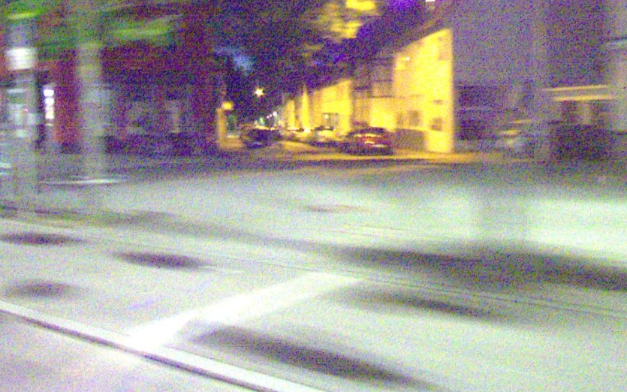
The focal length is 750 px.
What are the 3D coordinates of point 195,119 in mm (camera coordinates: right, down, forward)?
(-5284, -3293, 33089)

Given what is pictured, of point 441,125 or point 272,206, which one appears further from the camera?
point 441,125

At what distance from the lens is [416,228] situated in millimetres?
8970

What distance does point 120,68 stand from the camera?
29.5 meters

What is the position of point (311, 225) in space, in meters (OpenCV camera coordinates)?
(-0.03, 0.35, 9.24)

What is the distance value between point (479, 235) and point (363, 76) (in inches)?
2016

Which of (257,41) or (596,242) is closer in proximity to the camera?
(596,242)

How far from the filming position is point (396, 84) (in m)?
46.8

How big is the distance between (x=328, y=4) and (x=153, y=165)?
1286 cm

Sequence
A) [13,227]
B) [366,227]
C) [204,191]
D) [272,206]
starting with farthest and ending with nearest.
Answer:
[204,191] → [272,206] → [13,227] → [366,227]

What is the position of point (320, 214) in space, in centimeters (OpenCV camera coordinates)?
(8, 24, 1022)

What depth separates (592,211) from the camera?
32.2 ft

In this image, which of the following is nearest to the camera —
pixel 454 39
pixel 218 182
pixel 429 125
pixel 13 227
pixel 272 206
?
pixel 13 227

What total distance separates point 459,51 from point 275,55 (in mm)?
9148

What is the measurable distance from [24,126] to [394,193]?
589cm

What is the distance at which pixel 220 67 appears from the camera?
5338 cm

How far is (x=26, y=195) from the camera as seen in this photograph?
13.6 meters

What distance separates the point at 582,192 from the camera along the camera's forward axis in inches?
467

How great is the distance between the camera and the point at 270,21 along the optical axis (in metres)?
31.5

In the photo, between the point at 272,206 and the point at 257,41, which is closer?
the point at 272,206

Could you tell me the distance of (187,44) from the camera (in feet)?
107

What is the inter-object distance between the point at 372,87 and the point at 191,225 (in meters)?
47.1

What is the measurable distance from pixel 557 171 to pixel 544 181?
2.37 metres
